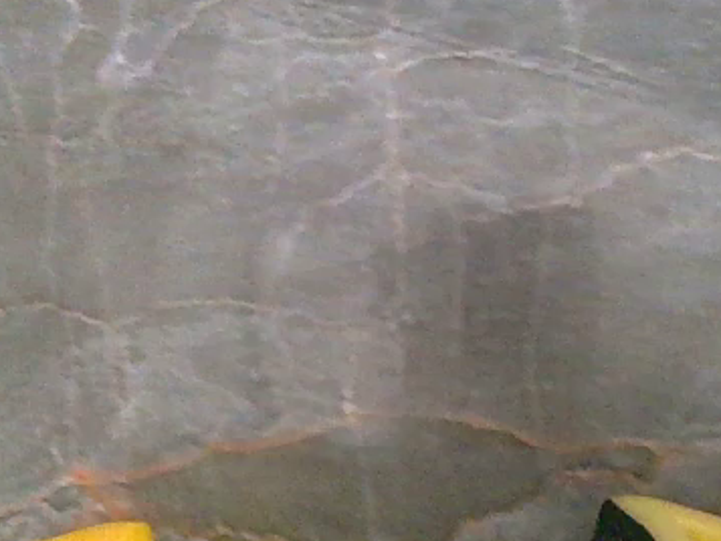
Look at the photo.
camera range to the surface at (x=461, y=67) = 9.9cm.
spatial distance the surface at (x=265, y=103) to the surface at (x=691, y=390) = 6.3cm.
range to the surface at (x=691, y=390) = 9.4cm.
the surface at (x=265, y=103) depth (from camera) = 10.2cm.
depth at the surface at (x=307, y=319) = 10.1cm.
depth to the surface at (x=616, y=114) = 9.6cm.
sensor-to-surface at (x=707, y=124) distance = 9.4cm.
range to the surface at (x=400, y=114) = 10.0cm.
